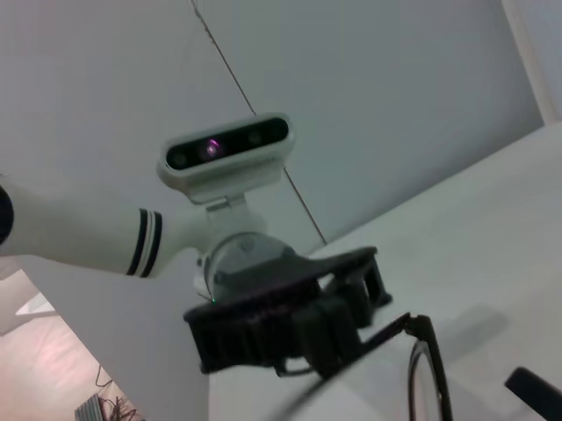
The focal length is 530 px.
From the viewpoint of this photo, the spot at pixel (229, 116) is 28.9 inches away.
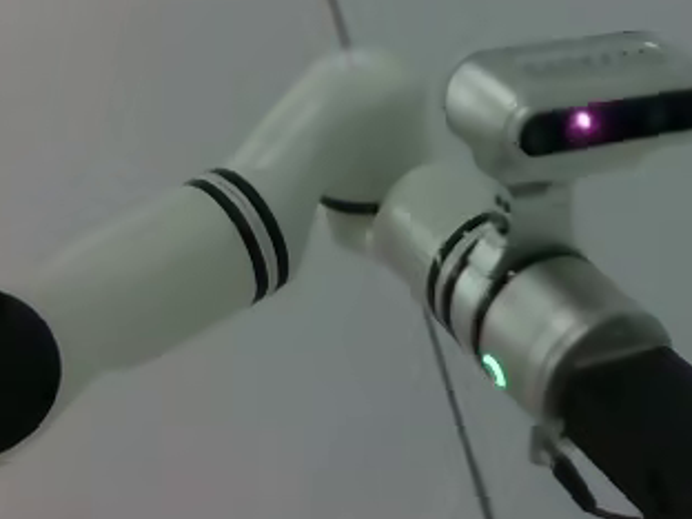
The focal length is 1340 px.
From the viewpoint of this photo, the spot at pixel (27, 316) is 19.7 inches away.
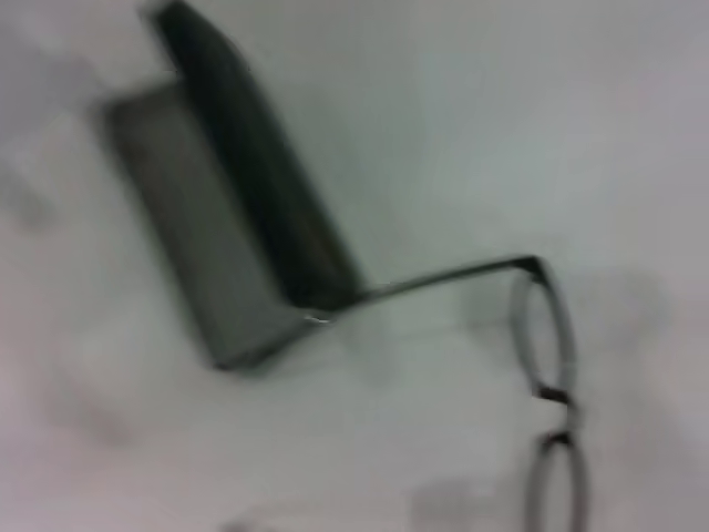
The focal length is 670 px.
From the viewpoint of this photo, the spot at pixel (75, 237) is 15.2 inches away.
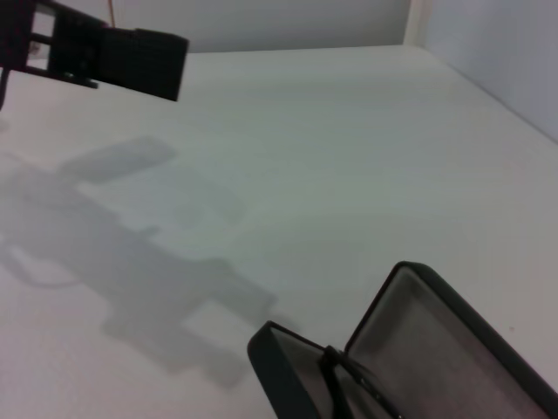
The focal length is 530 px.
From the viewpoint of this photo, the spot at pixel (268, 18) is 28.6 inches away.
